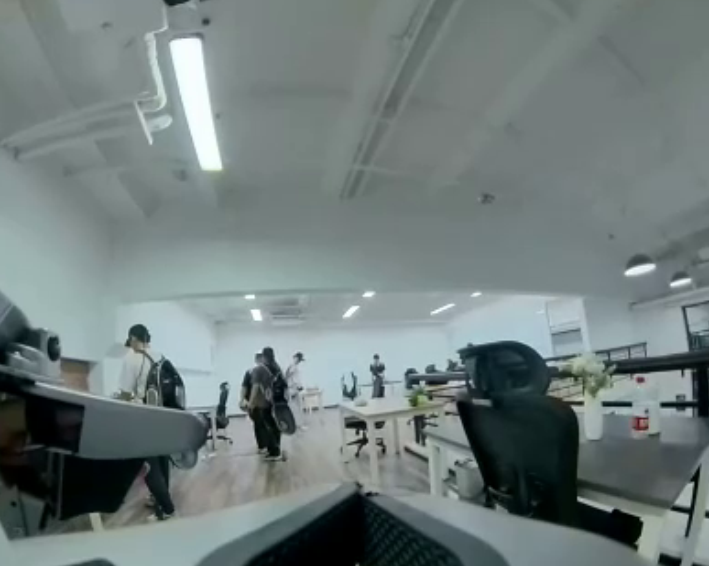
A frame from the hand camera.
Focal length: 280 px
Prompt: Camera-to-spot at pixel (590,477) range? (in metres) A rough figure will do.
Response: 0.5 m.

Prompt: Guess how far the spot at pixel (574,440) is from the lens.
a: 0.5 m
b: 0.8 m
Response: a

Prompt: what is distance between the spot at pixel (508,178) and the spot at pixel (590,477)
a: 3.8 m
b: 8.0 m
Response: a

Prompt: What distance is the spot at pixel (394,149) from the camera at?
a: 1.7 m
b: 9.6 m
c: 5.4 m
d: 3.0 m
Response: d

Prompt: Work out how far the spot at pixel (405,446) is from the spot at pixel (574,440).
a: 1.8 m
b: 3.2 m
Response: b

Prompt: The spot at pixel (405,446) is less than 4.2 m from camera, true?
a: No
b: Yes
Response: b

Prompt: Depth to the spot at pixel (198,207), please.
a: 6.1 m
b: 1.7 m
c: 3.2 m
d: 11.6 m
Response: c

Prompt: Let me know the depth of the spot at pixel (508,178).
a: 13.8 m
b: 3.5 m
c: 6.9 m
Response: b

